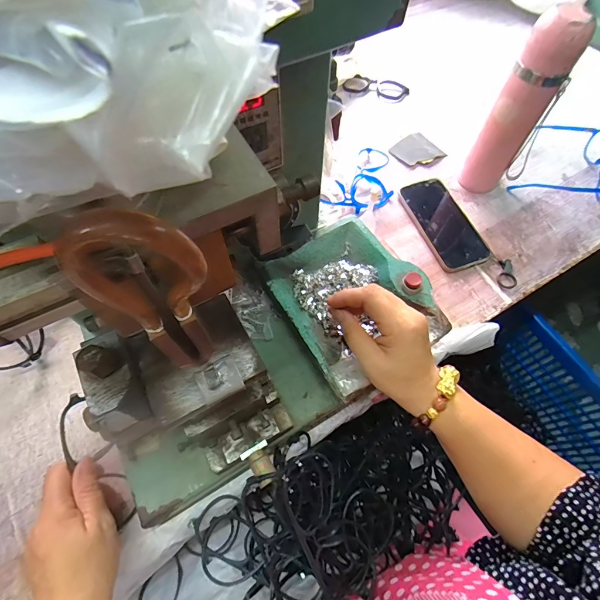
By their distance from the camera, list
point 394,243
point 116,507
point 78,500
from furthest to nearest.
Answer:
1. point 394,243
2. point 116,507
3. point 78,500

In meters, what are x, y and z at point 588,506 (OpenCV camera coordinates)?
(0.233, 0.166, 0.289)

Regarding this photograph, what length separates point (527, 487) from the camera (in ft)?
0.990

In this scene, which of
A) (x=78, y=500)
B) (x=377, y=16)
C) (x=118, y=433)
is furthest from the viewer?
(x=78, y=500)

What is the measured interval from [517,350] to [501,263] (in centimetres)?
53.6

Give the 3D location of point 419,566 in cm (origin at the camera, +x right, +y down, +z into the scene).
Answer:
(10.8, 24.0, 32.8)

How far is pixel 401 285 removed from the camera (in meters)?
0.399

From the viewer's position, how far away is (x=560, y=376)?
0.854m

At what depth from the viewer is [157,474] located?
13.60 inches

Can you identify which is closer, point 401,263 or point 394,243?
point 401,263

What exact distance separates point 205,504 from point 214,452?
76mm

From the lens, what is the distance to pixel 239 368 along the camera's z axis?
24.8 centimetres

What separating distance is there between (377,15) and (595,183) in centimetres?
58.2

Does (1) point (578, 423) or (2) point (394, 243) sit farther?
(1) point (578, 423)

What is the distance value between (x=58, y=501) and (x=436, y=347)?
414 millimetres

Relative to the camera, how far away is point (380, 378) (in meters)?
0.323

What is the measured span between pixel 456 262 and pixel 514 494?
0.972 feet

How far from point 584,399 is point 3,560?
3.433ft

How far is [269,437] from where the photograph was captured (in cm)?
33.6

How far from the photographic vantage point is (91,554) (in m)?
0.297

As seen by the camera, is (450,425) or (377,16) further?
(450,425)

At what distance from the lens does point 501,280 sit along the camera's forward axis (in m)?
0.489

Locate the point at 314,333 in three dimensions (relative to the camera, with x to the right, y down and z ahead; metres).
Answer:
(0.017, 0.035, 0.381)
